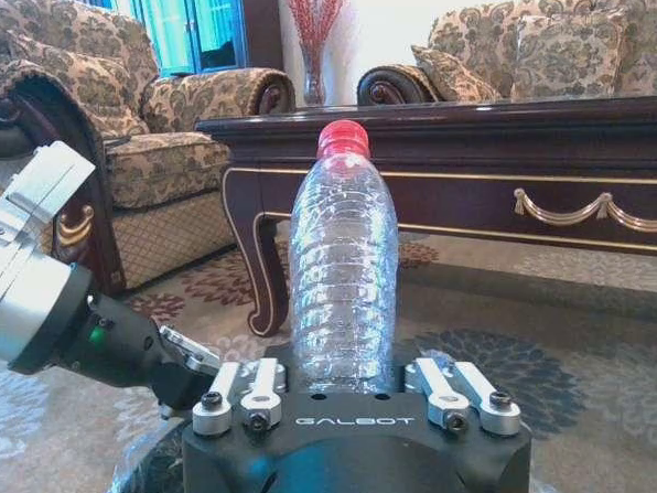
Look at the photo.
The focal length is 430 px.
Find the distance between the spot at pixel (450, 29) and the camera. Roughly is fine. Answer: 226 cm
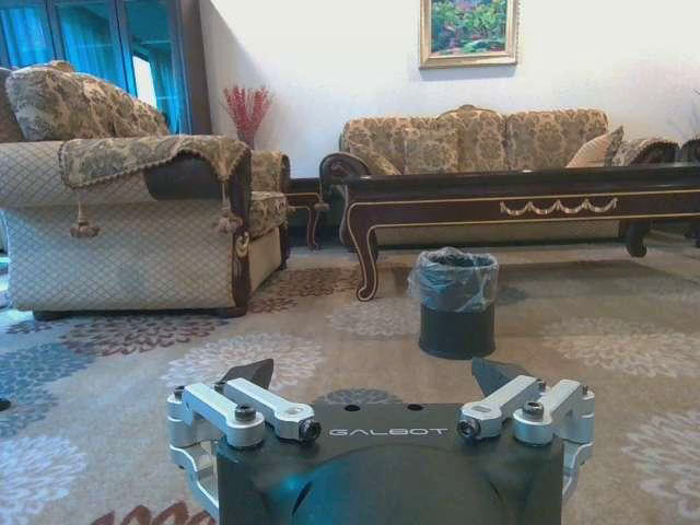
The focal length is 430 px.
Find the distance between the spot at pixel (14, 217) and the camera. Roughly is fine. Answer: 158 cm
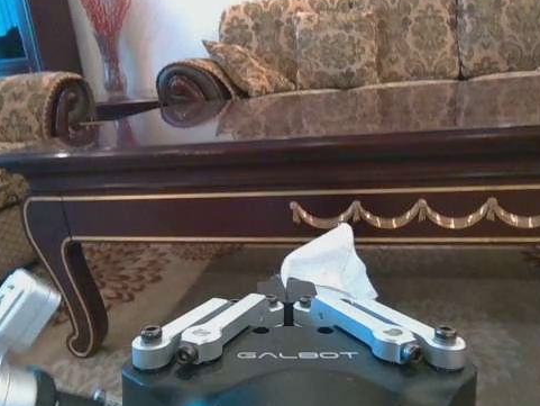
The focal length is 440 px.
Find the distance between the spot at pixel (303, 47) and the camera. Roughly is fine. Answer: 225 cm
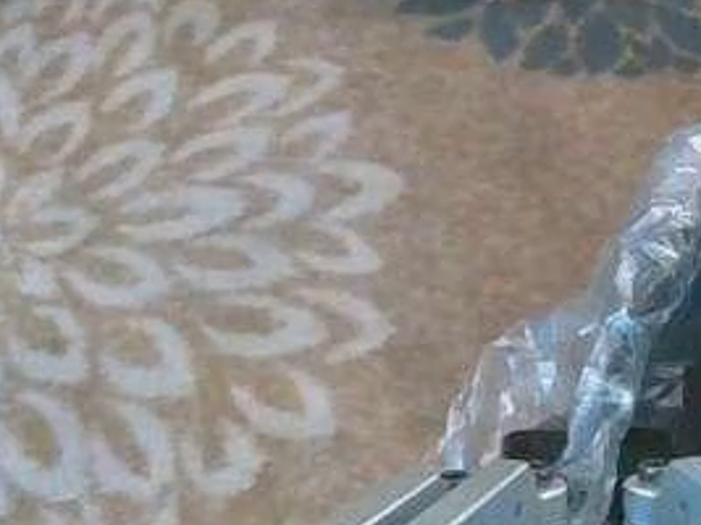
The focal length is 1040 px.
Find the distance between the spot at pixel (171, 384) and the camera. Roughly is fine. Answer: 53 cm
